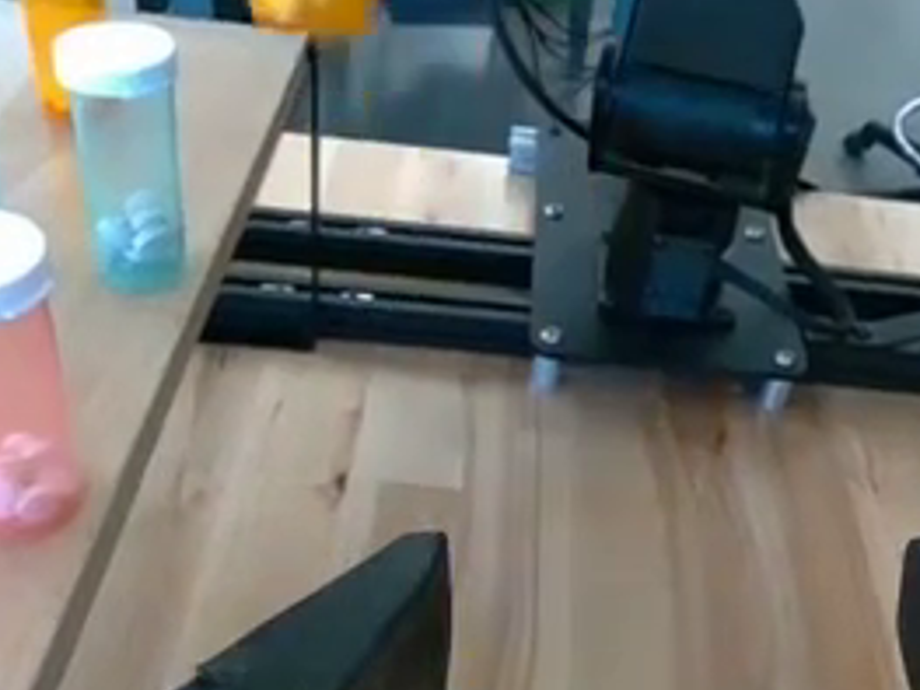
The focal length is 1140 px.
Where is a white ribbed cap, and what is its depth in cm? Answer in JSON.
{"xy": [110, 54], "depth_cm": 26.0}
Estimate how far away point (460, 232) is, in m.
0.567
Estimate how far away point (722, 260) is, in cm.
51.7
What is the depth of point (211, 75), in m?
0.385
